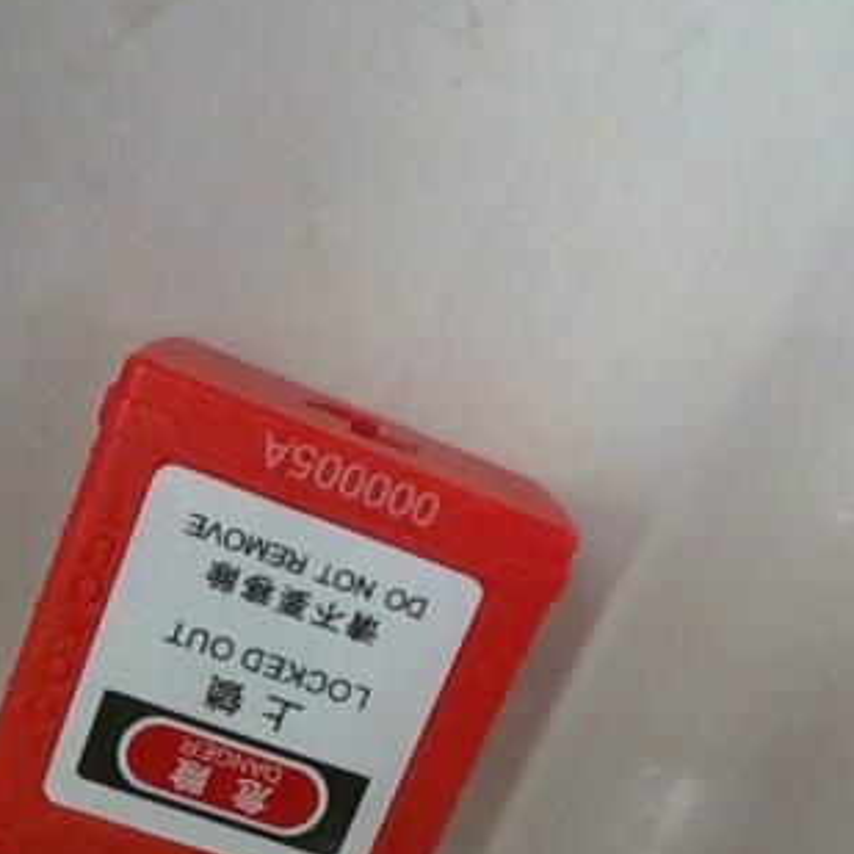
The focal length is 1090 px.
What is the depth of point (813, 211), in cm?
10.1
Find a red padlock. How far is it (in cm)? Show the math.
Location: (283, 653)
Opposite edges: (41, 590), (481, 746)
Apparent size = √((481 - 41)² + (746 - 590)²) = 467 px
True size ≈ 3.8 cm
Distance = focal length × true size / apparent size = 1090 × 3.8 / 467 = 8.9 cm
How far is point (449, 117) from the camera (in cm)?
9.7
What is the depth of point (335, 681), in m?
0.09
